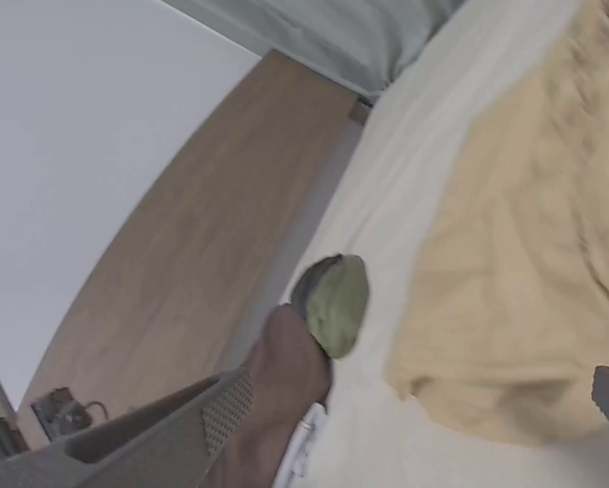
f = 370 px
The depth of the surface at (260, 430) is 18in.
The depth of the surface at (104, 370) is 35in.
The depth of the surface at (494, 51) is 16in.
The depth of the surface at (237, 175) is 45in.
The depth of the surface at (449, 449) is 8in.
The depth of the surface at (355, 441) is 12in.
